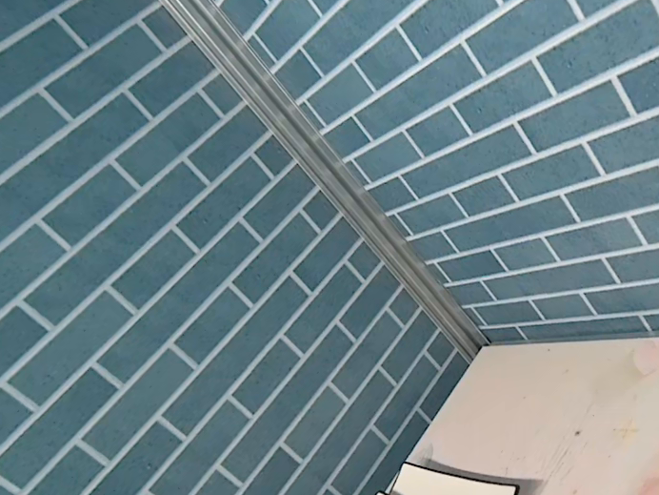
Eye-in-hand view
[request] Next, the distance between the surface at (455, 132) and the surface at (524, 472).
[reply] It comes to 34.3 cm.
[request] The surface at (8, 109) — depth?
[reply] Around 78.1 cm.
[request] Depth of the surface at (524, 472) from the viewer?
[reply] I'd say 62.2 cm.
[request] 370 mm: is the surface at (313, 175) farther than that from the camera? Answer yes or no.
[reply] Yes
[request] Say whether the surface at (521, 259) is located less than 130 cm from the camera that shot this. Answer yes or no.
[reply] Yes
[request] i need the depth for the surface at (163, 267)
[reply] About 81.0 cm from the camera.
